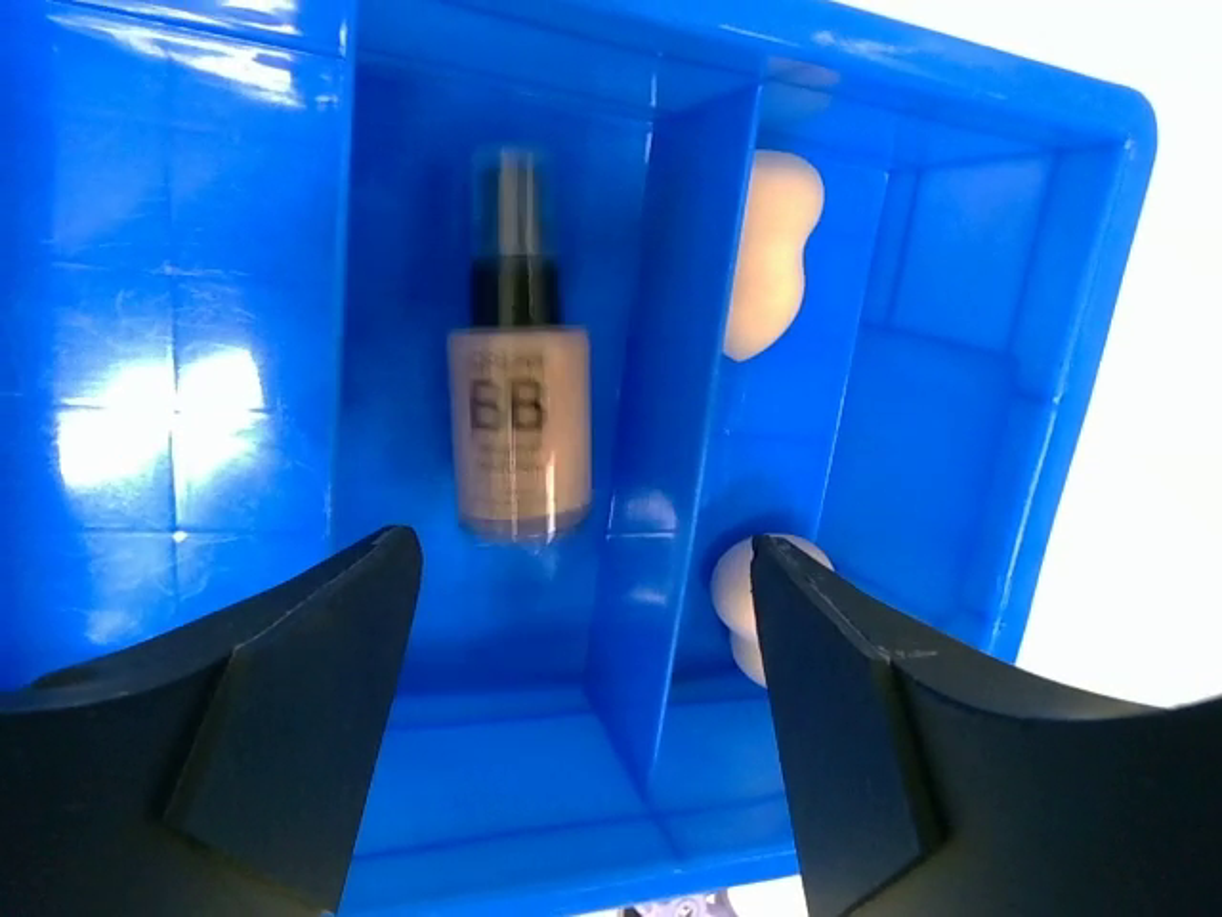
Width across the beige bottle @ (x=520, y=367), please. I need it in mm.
33 mm
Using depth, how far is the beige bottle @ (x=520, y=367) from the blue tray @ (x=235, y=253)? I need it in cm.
7.7 cm
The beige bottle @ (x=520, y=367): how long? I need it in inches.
3.9 in
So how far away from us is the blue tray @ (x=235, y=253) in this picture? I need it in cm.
18.3 cm
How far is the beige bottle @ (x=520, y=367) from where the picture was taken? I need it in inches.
6.9 in
